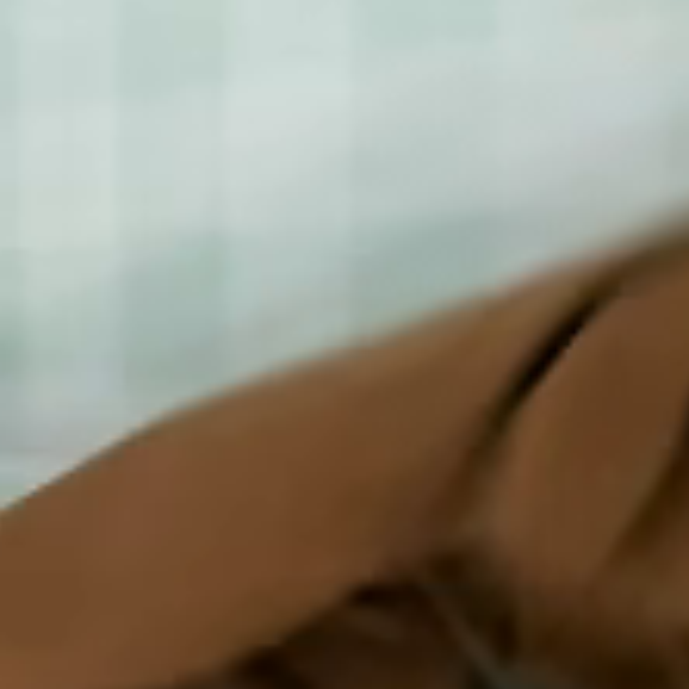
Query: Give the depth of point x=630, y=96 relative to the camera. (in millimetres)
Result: Looks like 316 millimetres.
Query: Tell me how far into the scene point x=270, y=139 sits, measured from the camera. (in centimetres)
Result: Estimated at 36.9 centimetres.
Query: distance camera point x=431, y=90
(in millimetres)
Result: The camera is 343 millimetres from point x=431, y=90.
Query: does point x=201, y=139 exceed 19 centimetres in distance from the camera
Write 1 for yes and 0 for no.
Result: 1
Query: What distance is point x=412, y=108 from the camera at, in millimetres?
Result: The camera is 346 millimetres from point x=412, y=108.
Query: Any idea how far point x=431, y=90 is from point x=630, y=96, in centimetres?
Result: Roughly 4.9 centimetres.
